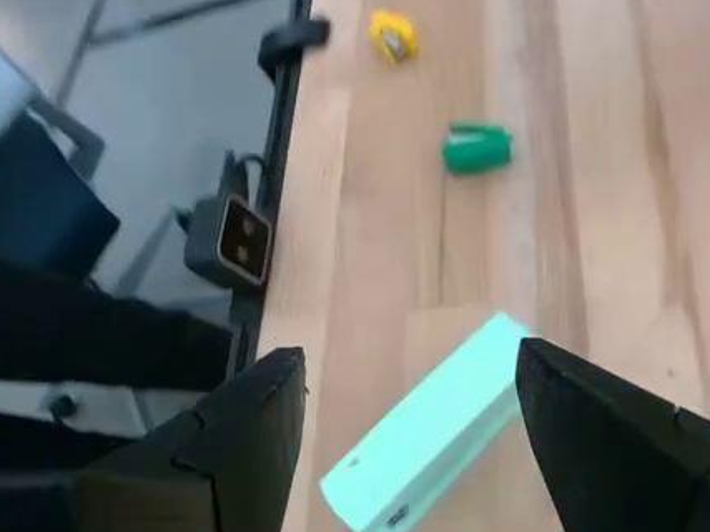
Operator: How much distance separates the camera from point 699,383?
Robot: 23.1 centimeters
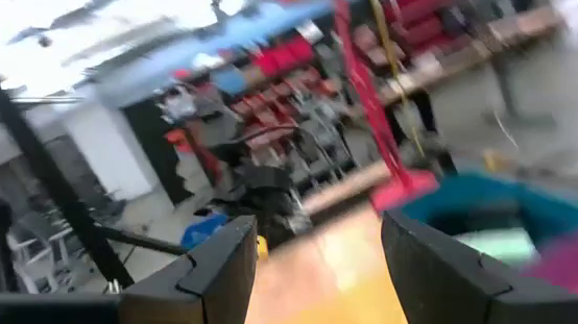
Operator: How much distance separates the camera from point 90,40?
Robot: 391.7 centimeters
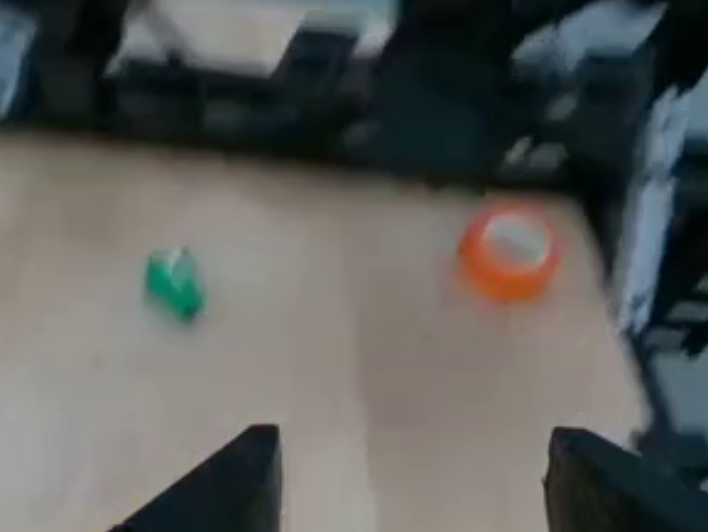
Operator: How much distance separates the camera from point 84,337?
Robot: 41.6 centimeters
